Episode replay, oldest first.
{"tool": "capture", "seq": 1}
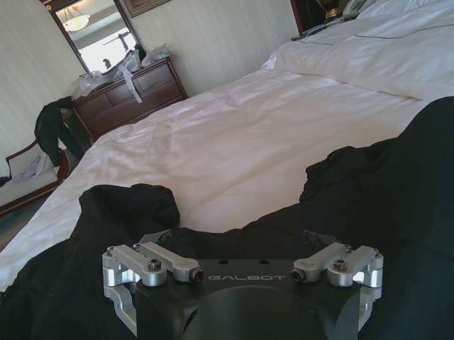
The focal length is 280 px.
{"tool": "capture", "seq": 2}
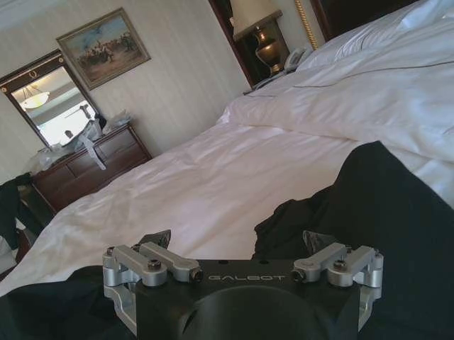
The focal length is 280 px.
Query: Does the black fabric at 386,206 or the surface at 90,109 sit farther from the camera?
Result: surface at 90,109
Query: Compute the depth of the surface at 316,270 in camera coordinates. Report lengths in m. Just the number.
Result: 0.12
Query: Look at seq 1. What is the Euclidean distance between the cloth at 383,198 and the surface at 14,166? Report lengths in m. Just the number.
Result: 4.10
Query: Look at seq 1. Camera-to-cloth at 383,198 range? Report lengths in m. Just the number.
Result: 0.26
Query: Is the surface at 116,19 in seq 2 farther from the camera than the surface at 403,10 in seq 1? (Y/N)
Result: Y.
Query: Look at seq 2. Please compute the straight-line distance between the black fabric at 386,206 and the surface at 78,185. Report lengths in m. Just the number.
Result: 3.12
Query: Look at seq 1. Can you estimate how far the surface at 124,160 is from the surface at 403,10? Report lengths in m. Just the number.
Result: 1.41
